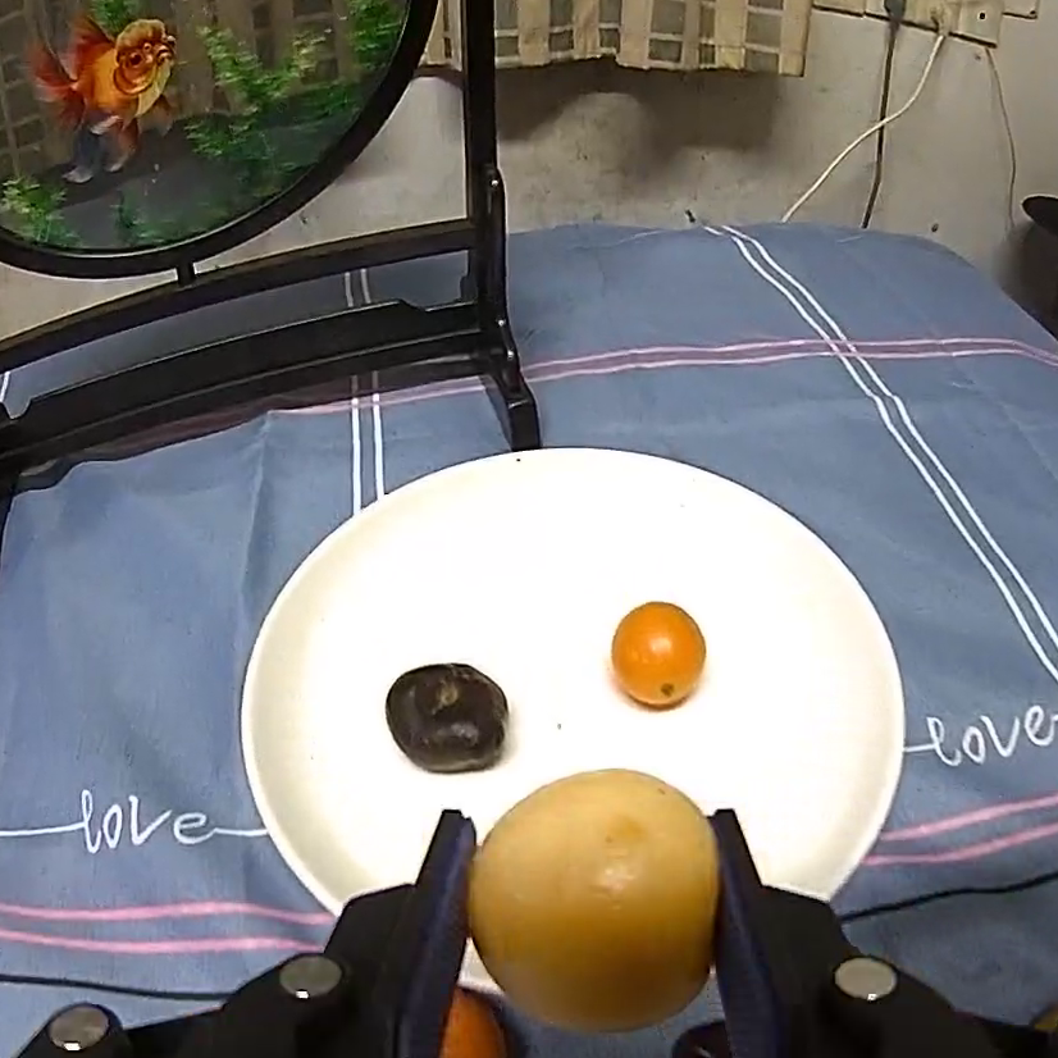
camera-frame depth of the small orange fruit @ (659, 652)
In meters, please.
around 0.297 meters

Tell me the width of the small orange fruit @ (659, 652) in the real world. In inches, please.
around 1.5 inches

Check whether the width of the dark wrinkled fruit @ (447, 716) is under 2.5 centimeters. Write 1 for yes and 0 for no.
0

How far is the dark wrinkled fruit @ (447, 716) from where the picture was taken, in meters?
around 0.286 meters

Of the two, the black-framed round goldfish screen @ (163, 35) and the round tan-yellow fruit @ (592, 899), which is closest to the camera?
the round tan-yellow fruit

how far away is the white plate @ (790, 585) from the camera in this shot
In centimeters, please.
around 34.0 centimeters

